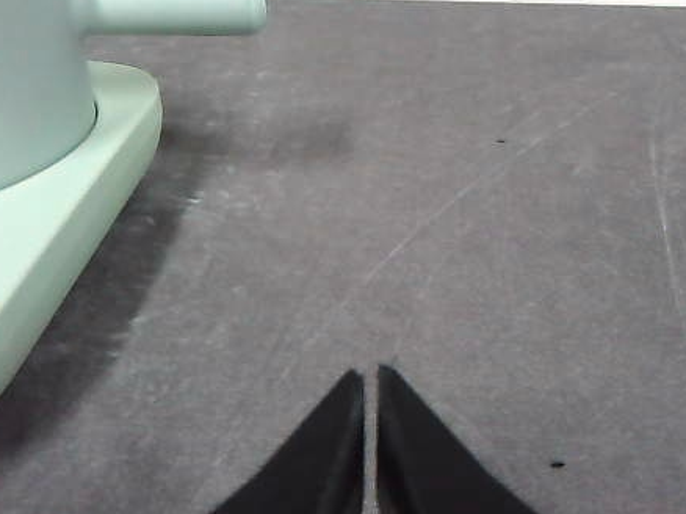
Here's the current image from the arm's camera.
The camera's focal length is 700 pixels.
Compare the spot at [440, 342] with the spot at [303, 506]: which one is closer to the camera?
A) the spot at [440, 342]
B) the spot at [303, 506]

B

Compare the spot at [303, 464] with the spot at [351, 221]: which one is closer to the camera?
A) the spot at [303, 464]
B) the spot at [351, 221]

A

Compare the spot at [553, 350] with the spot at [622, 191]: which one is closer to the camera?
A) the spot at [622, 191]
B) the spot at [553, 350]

B

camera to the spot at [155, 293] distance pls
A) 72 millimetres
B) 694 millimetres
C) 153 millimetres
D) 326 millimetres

D

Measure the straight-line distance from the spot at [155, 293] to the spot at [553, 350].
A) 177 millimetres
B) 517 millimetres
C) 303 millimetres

A

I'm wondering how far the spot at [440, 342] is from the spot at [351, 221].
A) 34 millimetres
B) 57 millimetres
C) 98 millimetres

C

